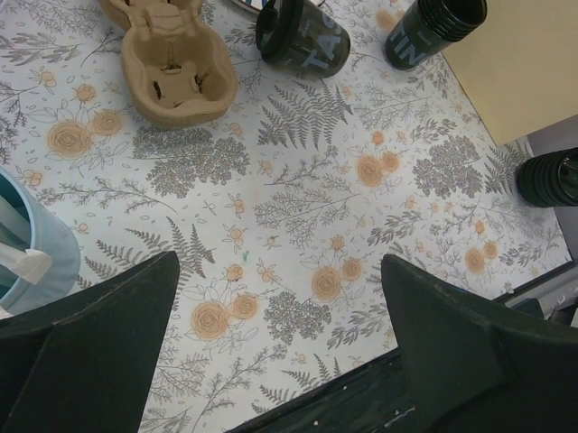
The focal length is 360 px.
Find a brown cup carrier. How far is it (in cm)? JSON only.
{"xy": [177, 67], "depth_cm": 39.6}
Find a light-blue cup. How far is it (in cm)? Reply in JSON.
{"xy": [52, 238], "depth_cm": 25.1}
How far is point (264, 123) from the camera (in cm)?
45.0
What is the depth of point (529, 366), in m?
0.060
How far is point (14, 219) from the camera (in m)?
0.254
